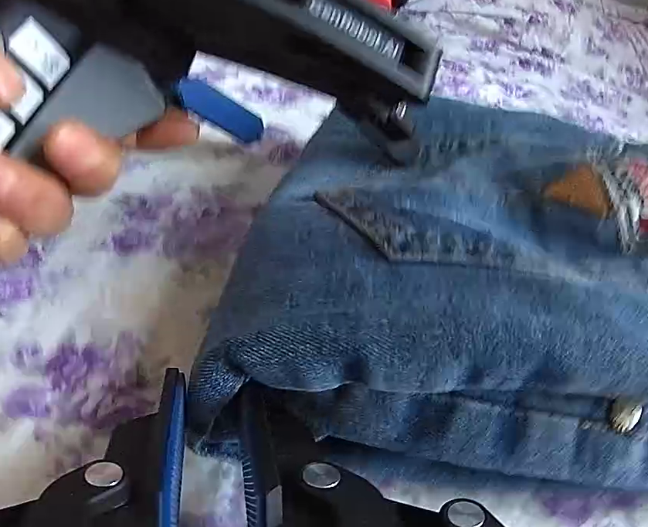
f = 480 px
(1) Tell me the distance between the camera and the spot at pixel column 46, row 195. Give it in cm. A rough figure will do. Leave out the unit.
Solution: 12
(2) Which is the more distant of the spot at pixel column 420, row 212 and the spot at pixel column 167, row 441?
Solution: spot at pixel column 420, row 212
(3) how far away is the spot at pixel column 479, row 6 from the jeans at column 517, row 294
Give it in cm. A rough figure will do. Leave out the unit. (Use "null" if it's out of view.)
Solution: 68
